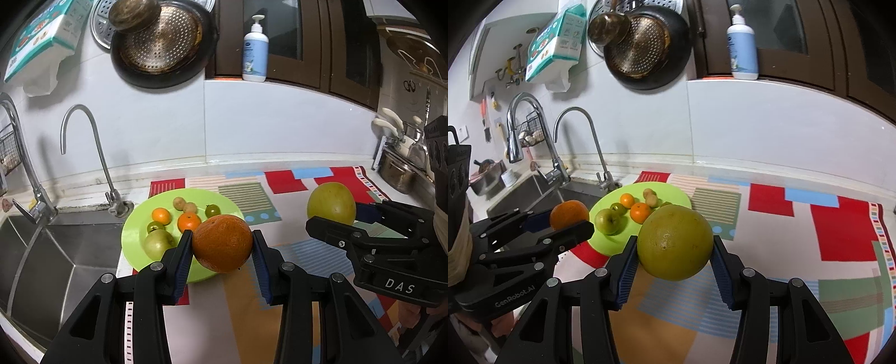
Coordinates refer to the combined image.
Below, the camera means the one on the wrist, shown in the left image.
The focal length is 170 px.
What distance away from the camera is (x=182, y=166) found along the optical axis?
41.4cm

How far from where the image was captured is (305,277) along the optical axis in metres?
0.065

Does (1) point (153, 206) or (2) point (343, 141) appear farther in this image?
(2) point (343, 141)

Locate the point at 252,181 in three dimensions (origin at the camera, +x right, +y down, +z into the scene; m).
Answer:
(0.075, -0.022, 0.424)

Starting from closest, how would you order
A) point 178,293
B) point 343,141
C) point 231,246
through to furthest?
point 178,293, point 231,246, point 343,141

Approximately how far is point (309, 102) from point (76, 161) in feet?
2.162

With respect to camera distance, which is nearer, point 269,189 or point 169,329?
point 169,329

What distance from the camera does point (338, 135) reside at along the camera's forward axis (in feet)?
1.468

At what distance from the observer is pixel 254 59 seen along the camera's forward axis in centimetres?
30.6

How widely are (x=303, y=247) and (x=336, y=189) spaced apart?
178mm

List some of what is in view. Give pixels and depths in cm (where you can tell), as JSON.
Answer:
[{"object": "green apple", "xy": [157, 244], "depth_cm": 21.6}, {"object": "steel sink", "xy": [56, 252]}, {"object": "green plate", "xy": [134, 224], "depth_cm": 28.1}]

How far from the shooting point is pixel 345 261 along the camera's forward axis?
22.5 cm

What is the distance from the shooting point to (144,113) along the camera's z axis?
0.330 meters

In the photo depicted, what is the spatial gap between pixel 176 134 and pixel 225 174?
0.158 metres

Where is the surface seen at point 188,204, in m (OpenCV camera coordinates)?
(-0.062, 0.026, 0.316)

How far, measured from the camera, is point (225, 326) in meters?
0.163

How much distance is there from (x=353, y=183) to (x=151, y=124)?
23.68 inches

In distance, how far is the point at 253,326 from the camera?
0.161 m
